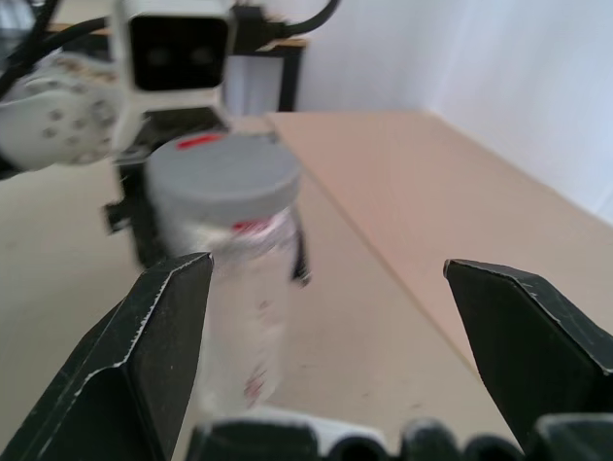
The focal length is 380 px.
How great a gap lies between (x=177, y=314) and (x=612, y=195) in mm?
686

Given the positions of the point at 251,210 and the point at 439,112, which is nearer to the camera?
the point at 251,210

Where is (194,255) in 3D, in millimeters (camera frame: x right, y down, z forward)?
(-29, 6, 97)

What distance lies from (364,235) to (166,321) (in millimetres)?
399

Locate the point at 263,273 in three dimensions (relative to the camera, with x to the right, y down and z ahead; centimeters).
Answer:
(-1.5, 1.5, 13.7)

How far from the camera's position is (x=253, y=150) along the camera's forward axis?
143mm

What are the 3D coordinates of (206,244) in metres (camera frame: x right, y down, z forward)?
(-0.032, 0.005, 0.122)

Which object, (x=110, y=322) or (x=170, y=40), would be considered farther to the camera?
(x=170, y=40)

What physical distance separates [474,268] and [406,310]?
0.964 feet

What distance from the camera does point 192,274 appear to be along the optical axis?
0.086m

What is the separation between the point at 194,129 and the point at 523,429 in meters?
0.164

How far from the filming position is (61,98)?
0.708 ft

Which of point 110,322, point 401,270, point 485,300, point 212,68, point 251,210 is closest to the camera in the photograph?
point 110,322

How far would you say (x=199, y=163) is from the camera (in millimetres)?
131

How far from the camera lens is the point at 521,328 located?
2.88 inches

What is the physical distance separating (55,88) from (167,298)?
208 mm

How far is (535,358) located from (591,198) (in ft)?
2.152

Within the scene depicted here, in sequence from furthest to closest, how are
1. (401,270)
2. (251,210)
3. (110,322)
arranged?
(401,270), (251,210), (110,322)

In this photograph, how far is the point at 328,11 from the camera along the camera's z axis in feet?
0.653

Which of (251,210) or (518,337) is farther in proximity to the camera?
(251,210)

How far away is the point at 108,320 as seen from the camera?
0.210 feet

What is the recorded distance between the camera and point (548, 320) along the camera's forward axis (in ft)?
0.220

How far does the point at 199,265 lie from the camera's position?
0.300ft
